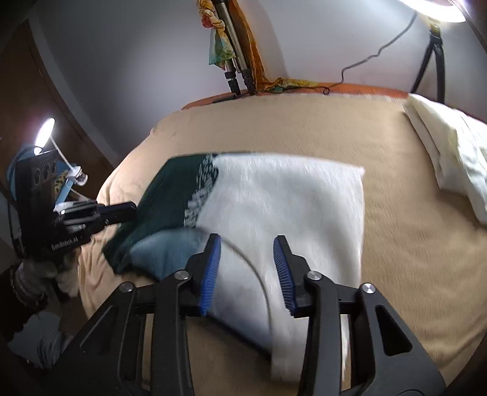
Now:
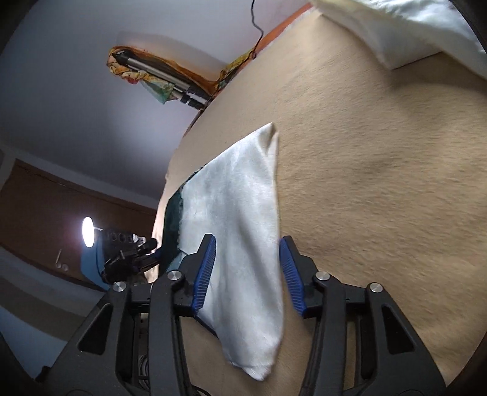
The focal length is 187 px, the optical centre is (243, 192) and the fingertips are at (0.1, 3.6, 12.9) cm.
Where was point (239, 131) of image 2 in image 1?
[309, 148]
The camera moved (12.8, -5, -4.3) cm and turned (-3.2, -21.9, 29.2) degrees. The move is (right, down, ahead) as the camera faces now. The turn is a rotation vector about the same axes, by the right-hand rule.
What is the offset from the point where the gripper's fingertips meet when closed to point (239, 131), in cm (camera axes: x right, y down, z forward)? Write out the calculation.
In image 1: (309, 148)
Lens distortion: small
Corrected for the turn = (309, 148) rotated by (3.2, 21.9, -29.2) degrees = (362, 72)
Shift in x = 362 - 239 = 123 px
Pixels from centre = 362 - 243 = 119 px
Depth = (focal length · move right - pixels from centre · move ahead) / shift = (187 · 12.8 - 119 · (-4.3)) / 123 = (2393.6 - (-511.7)) / 123 = 2905.3 / 123 = 23.6 cm
Right of the camera ≈ -0.5 cm
Down from the camera ≈ -7.9 cm
Offset = (right, down, depth) - fingertips = (-0.5, -7.9, 23.6) - (0.1, 3.6, 12.9) = (-0.6, -11.5, 10.7) cm
Would closing now pinch that exact spot? no
